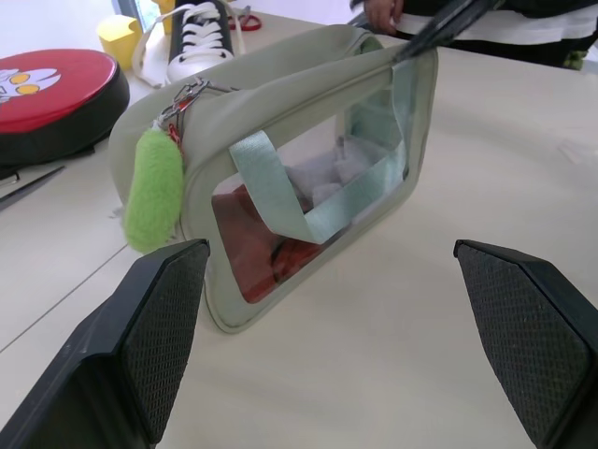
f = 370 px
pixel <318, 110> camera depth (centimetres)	21.2
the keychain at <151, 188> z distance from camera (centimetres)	16.6
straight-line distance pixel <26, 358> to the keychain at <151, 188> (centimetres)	19.3
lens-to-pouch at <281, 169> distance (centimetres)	20.5
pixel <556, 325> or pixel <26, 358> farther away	pixel <26, 358>
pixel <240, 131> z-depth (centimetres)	18.6
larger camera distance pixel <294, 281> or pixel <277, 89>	pixel <294, 281>
